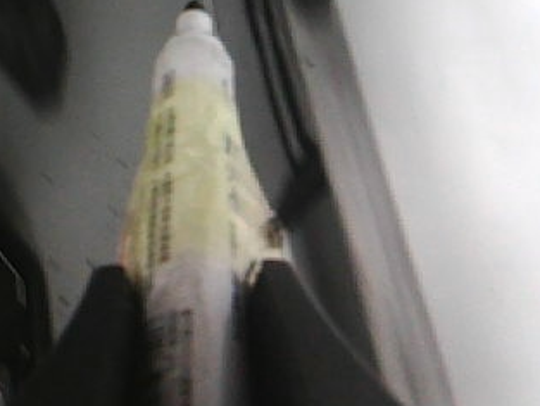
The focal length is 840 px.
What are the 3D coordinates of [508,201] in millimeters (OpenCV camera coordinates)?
(67, -1, 248)

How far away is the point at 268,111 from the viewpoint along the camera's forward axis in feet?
1.730

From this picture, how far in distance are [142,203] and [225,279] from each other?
0.069 feet

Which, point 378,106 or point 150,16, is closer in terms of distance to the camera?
point 378,106

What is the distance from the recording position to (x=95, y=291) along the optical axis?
105 mm

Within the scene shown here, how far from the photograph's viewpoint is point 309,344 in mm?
94

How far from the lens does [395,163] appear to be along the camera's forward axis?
0.273 m

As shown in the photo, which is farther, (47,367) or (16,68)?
(16,68)

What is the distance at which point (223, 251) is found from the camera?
11.4 centimetres

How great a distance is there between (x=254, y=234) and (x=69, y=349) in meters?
0.040

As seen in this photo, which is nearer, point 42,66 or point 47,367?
point 47,367

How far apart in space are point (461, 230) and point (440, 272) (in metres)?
0.014

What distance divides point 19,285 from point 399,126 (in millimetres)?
779

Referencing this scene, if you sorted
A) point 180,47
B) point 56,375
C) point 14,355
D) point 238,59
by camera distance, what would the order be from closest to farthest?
point 56,375, point 180,47, point 238,59, point 14,355

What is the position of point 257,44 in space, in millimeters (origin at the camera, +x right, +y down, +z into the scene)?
(-7, -98, 516)

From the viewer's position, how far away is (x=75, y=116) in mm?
1126

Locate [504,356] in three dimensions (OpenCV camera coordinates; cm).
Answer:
(6.5, 4.2, 25.1)

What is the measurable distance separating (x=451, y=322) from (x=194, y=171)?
15.6 centimetres

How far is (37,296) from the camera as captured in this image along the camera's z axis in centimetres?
102.3

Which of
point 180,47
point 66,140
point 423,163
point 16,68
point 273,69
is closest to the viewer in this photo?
point 16,68

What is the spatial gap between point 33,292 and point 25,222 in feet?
0.365

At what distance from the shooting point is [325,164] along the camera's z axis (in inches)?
11.17

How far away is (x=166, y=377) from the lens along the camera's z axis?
99 mm
